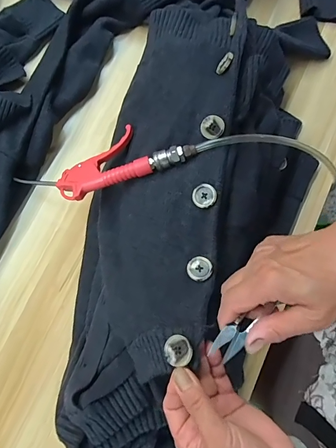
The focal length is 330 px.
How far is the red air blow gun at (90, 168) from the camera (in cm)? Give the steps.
Endpoints: (13, 180), (196, 151)
Actual size ≈ 23.8 cm
Apparent size = sqrt((196 - 13)^2 + (180 - 151)^2) = 185 px
Distance = focal length * actual size / apparent size = 330 * 23.8 / 185 = 42.5 cm
